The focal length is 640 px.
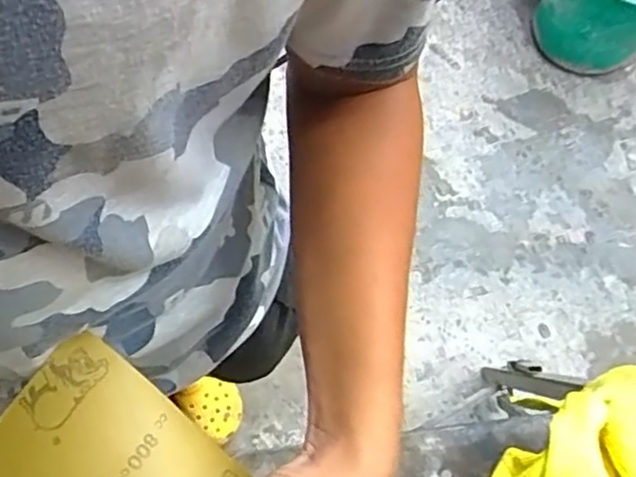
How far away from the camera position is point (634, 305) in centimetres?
138.0

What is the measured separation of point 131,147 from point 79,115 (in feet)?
0.11

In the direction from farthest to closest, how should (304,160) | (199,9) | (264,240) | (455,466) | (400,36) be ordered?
(455,466) > (264,240) > (304,160) > (400,36) > (199,9)

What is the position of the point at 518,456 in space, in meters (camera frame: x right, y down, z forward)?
(0.150, 0.169, 0.521)

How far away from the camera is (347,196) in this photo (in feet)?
1.11

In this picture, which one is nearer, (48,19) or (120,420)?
(48,19)

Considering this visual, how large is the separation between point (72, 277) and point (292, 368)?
1005mm

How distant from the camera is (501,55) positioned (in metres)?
1.49

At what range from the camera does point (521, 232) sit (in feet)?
4.61

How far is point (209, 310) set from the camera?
0.42 metres

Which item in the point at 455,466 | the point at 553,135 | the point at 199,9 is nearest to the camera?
the point at 199,9

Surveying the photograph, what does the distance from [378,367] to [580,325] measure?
1.15 m

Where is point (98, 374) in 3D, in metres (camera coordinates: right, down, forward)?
(-0.117, 0.072, 0.326)

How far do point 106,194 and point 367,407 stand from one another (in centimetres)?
15.2

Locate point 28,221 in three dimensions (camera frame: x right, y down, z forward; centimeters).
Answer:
(-10.7, -0.6, 22.3)

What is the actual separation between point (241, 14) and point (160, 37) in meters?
0.04

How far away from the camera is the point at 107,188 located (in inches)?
9.59

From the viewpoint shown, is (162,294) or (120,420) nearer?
(120,420)

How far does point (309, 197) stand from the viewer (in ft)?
1.18

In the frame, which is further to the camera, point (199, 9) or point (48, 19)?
point (199, 9)

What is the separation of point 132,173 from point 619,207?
1.36m

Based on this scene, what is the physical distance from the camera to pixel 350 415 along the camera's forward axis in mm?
302

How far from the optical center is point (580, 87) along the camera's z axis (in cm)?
146.4
